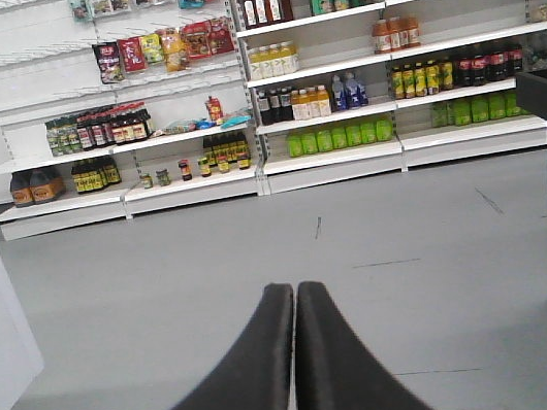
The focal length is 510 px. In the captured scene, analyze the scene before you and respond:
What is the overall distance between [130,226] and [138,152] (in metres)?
0.640

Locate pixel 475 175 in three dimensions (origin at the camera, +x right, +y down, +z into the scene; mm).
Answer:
(1122, -163, 2814)

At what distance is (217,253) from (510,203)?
4.691 feet

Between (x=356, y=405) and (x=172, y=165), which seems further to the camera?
(x=172, y=165)

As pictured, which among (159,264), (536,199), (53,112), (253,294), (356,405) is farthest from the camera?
(53,112)

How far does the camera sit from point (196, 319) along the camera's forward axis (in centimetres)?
199.4

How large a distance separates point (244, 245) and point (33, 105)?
2.038 m

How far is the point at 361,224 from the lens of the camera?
8.283 feet

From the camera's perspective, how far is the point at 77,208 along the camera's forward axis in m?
3.414

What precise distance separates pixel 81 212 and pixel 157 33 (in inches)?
50.24

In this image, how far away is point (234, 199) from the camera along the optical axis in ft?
10.862

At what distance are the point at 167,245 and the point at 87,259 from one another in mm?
459

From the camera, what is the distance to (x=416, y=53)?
9.713 feet

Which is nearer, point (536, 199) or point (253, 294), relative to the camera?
point (253, 294)

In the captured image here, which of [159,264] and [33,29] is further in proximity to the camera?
[33,29]

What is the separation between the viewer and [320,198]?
3.000 meters

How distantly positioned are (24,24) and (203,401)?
3.887 metres

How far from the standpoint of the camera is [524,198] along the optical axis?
2.407 metres

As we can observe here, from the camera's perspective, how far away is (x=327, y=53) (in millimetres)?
3289

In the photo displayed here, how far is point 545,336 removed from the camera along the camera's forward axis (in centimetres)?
148.9

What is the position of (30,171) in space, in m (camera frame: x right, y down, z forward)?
(-1.659, -0.230, 3.572)

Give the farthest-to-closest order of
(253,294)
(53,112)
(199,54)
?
(53,112) > (199,54) > (253,294)

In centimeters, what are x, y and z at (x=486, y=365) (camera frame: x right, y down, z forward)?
(59.6, 45.0, 143.0)
